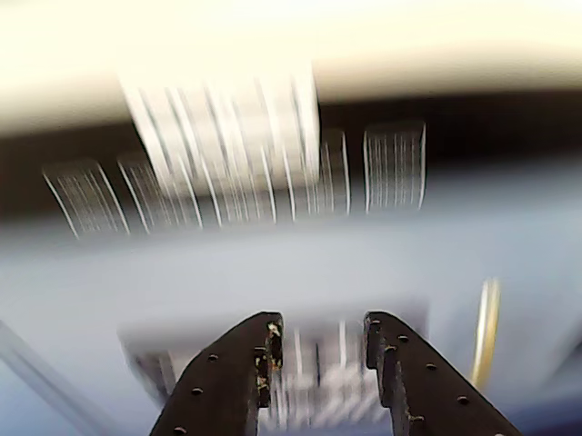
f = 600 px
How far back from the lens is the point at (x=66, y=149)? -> The point at (x=66, y=149) sits about 17.9 centimeters away.
